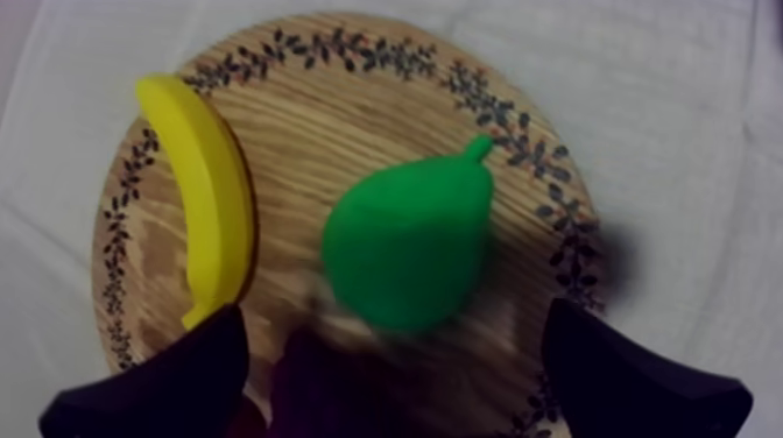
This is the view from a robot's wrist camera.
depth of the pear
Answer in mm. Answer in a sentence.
Seen from the camera, the pear lies at a depth of 183 mm.
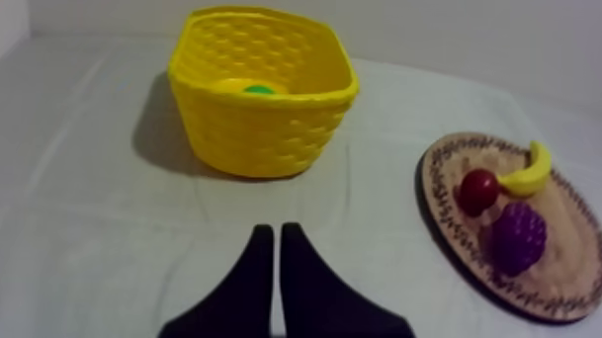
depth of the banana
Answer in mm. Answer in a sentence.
Seen from the camera, the banana lies at a depth of 437 mm.
